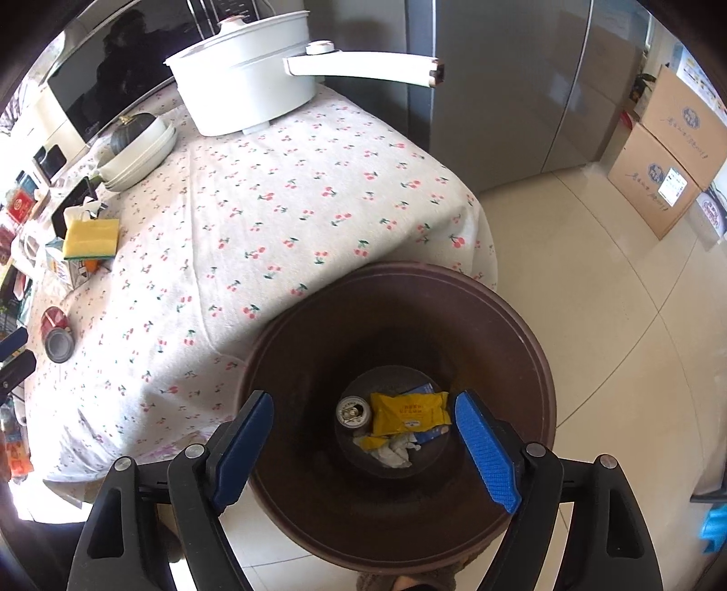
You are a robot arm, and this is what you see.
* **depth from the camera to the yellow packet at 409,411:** 39.2 centimeters.
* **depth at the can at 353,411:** 39.6 centimeters.
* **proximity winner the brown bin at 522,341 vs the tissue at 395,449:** The brown bin.
